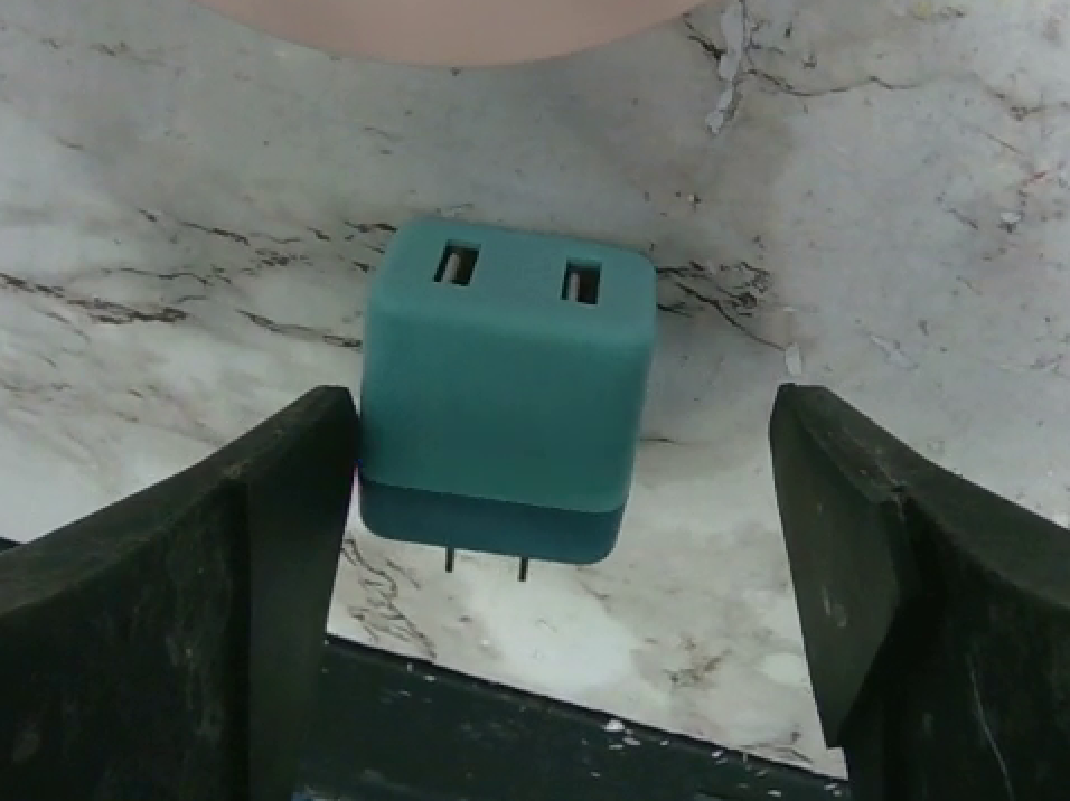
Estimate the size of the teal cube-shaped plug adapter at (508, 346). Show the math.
Actual size ≈ 4.8 cm
Edge pixels: (477, 551), (525, 234)
Apparent size = √((525 - 477)² + (551 - 234)²) = 321 px
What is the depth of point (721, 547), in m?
0.19
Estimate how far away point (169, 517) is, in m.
0.09
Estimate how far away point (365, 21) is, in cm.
10.5
